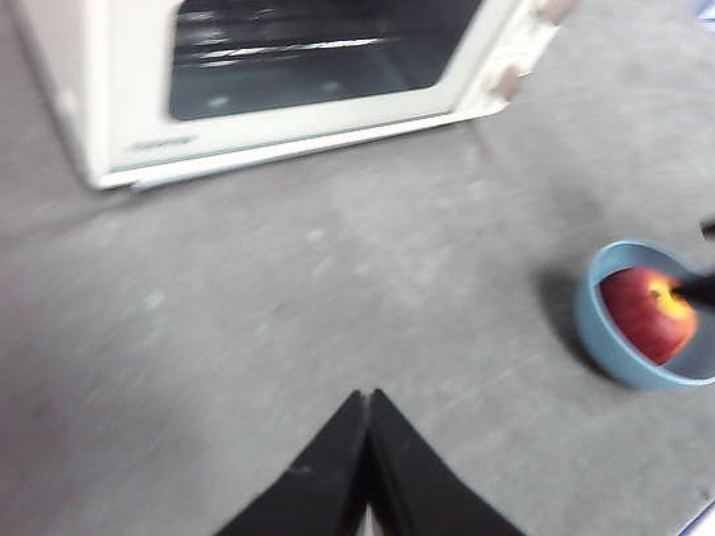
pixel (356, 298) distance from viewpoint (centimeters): 43.1
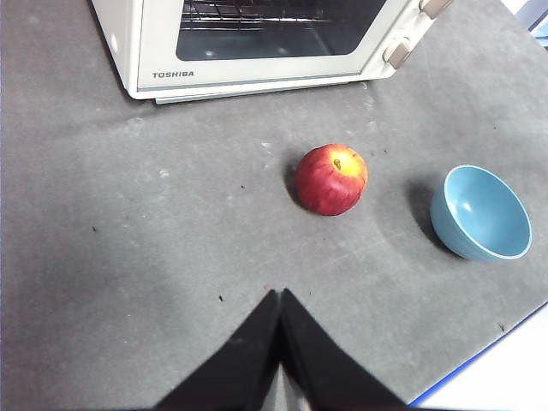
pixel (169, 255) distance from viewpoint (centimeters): 35.0
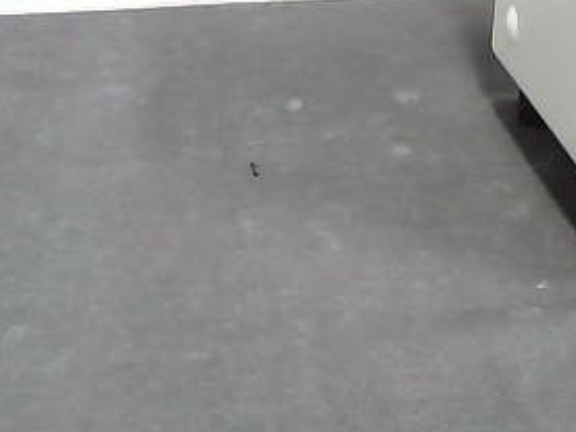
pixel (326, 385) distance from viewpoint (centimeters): 33.0
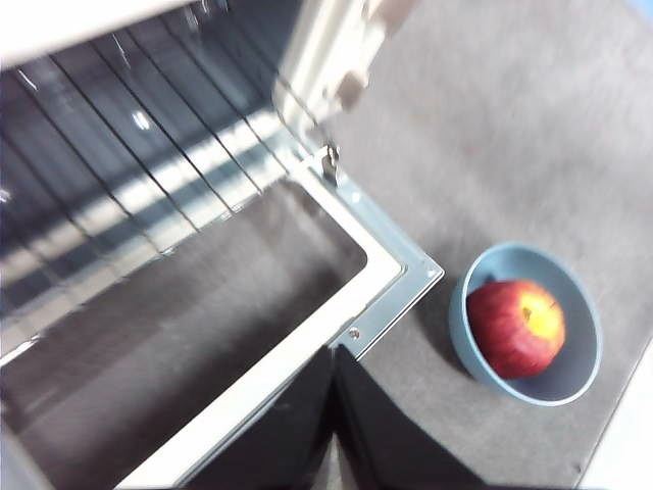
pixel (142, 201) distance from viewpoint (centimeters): 31.7
